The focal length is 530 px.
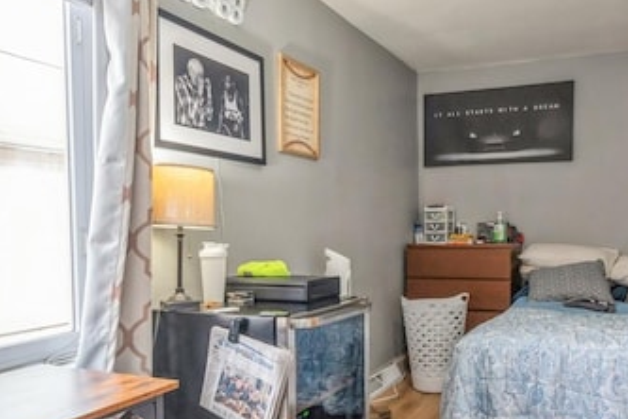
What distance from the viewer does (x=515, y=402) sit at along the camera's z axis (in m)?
2.24

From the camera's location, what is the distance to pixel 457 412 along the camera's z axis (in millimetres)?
2323

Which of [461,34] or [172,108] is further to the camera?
[461,34]

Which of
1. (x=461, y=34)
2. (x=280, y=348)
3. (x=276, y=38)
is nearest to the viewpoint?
(x=280, y=348)

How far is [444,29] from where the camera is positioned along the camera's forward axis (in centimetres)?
332

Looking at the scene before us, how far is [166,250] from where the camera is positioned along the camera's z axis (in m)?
2.04

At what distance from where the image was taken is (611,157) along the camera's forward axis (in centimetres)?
358

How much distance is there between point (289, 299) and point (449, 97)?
2.86 m

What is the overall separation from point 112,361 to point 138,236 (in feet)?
1.20

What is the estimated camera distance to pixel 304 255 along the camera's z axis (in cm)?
277

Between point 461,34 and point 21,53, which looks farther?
point 461,34

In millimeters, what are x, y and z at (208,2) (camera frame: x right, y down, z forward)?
(-400, -826, 2204)

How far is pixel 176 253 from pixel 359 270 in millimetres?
1481

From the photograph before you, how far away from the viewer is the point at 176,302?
1.88 metres

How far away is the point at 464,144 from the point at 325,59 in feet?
5.32

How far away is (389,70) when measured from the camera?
12.5ft

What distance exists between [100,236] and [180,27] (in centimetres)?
88

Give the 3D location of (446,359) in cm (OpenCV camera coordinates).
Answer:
(89, 99, 339)

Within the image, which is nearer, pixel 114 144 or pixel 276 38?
pixel 114 144

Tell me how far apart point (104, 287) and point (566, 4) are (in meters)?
2.77

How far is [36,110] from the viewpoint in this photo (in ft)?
5.81

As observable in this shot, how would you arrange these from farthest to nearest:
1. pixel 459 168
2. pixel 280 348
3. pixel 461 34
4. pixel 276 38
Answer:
pixel 459 168 > pixel 461 34 > pixel 276 38 > pixel 280 348

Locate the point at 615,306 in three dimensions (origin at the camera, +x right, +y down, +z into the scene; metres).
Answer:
(1.81, 0.58, 2.88)
